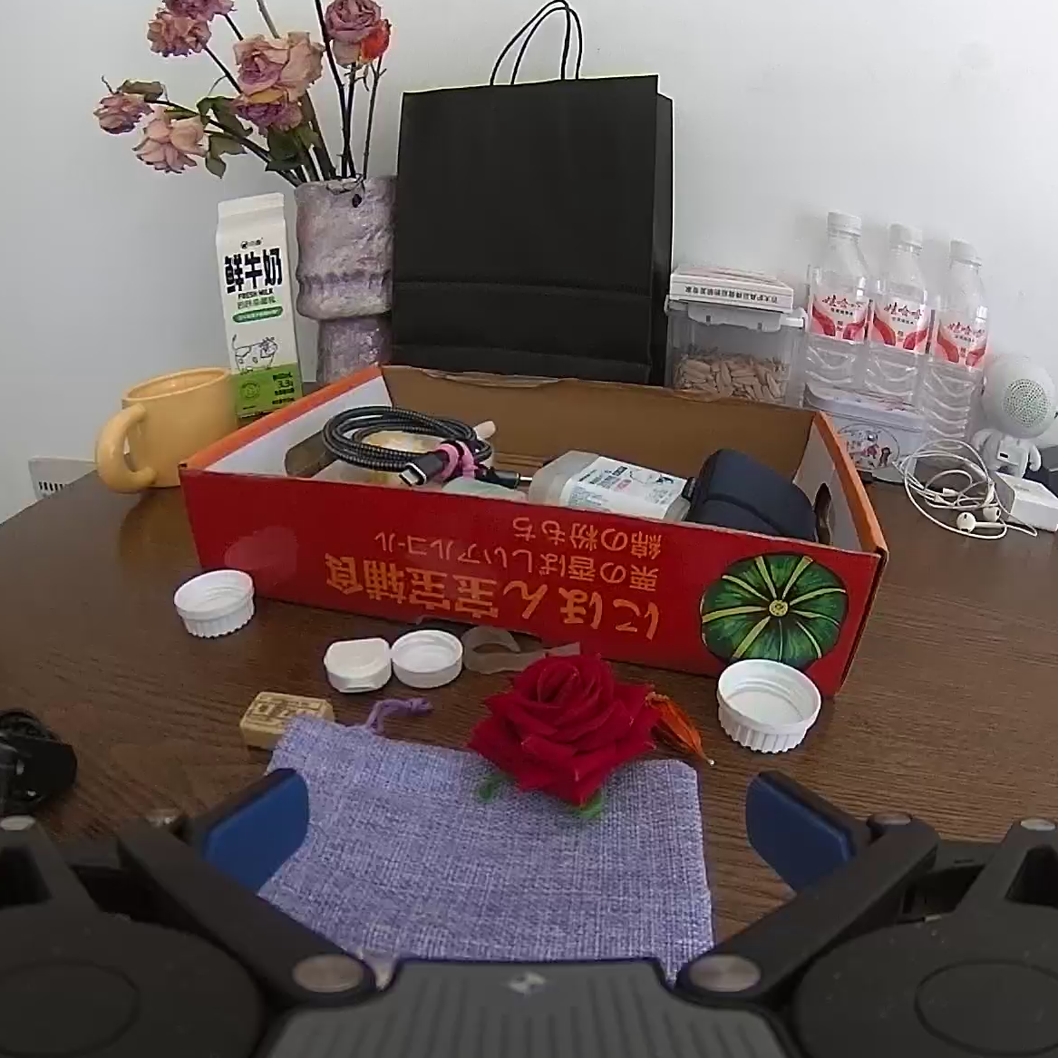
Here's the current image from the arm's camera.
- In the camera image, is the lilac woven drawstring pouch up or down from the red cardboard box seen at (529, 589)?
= down
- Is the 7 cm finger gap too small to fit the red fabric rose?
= no
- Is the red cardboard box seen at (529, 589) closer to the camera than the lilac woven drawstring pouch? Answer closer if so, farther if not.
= farther
